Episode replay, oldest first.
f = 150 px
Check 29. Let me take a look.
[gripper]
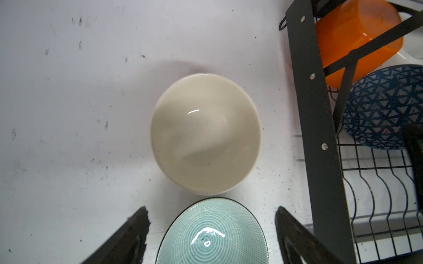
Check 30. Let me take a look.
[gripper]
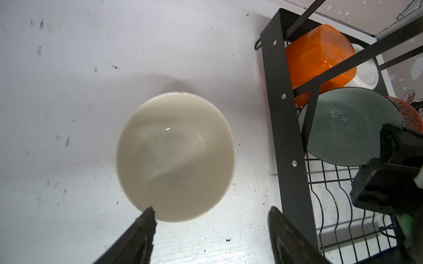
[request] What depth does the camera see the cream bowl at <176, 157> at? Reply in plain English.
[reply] Close to 20.1cm.
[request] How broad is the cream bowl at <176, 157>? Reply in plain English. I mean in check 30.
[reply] About 11.1cm, judging by the image.
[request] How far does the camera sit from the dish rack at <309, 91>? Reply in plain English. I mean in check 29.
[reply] Maybe 22.0cm.
